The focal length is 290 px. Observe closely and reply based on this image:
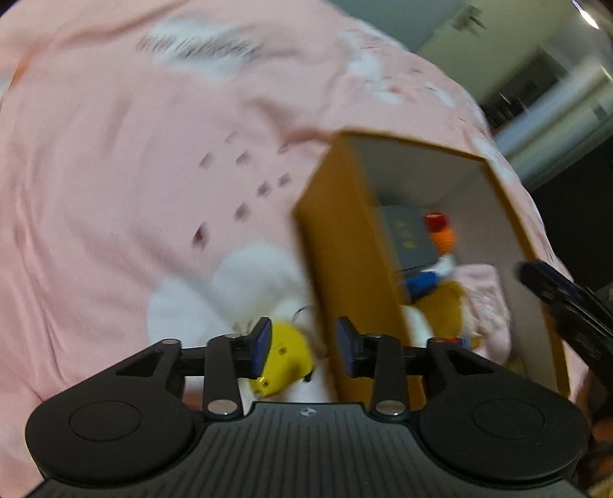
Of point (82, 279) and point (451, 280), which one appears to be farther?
point (451, 280)

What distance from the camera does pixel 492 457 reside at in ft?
0.121

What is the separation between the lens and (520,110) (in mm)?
2875

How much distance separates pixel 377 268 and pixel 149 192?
0.172 metres

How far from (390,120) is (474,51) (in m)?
1.985

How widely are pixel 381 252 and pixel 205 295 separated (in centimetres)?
11.9

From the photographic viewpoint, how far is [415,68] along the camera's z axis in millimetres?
836

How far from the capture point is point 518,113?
2908mm

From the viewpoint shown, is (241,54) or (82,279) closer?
(82,279)

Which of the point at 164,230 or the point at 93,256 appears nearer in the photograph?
the point at 93,256

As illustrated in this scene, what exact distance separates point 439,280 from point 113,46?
0.476 meters

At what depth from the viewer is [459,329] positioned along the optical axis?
0.211 metres

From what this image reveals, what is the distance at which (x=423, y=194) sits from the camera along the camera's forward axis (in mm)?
316

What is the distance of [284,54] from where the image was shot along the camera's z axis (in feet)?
1.070

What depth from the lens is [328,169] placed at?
0.656 feet

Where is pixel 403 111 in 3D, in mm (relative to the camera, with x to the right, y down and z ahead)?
(200, -297, 507)

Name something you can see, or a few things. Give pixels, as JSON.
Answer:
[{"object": "small yellow toy", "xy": [285, 358]}]

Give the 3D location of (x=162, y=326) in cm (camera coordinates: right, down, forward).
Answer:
(-9.4, 4.6, 16.6)
